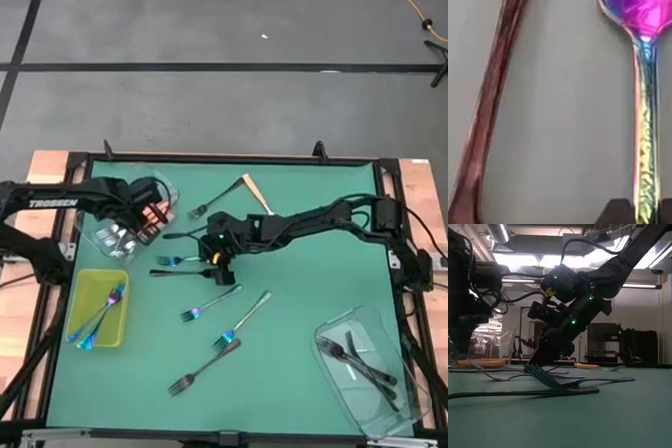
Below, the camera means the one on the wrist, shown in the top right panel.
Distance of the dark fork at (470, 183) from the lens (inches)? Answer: Estimated at 3.9 inches.
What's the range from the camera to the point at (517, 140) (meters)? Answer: That's 0.104 meters.
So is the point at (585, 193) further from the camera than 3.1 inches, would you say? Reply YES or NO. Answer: YES
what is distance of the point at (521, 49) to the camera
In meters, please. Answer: 0.114 meters, roughly.
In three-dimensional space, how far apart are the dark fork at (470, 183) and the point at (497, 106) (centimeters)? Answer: Straight line: 1.9 centimeters.
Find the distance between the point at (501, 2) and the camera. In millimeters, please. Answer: It's 120 millimeters away.
